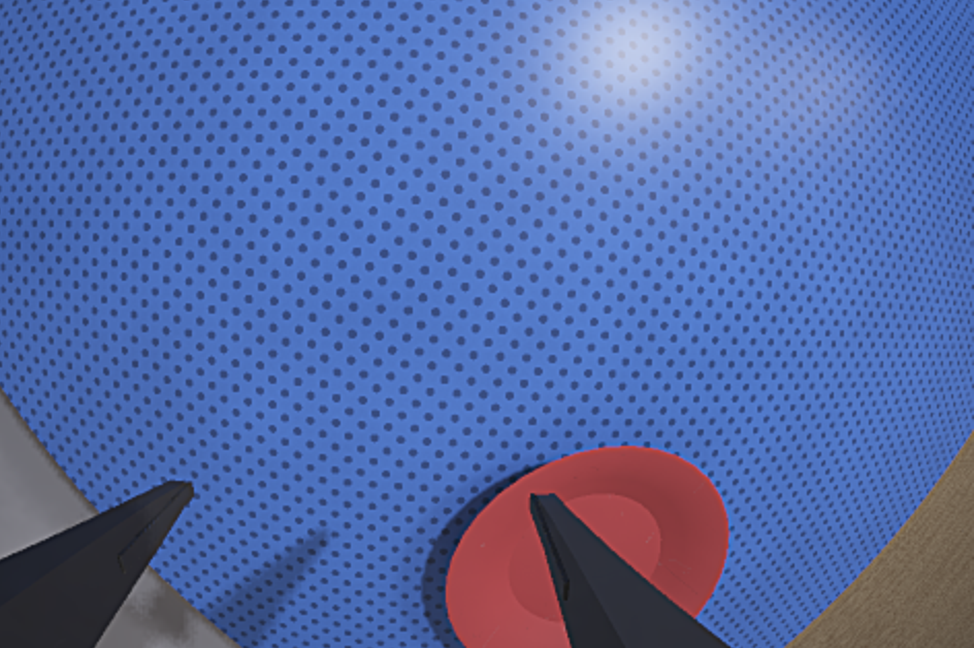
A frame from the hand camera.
Q1. Looking down the gripper's axis, how far ahead of the tips is the plate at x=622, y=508? Reply in plain English.
A1. Around 0.125 m forward.

Q2. Estimate depth: the point at x=395, y=368. Reply in plain English.
A2. 0.243 m from the camera.

Q3. What forward distance along the approach axis separates the fingertips from the point at x=374, y=151? Reply in plain English.
A3. Looks like 0.125 m.

Q4. The plate sideways from the fingers: how far? Reply in plain English.
A4. About 0.114 m right, I think.

Q5. Find the left/right offset of the point at x=395, y=368 relative to the tips of the gripper. Reply in plain English.
A5. 0.001 m right or so.

Q6. Is the point at x=374, y=151 on the gripper's line, within 0.05 m?
A6. No

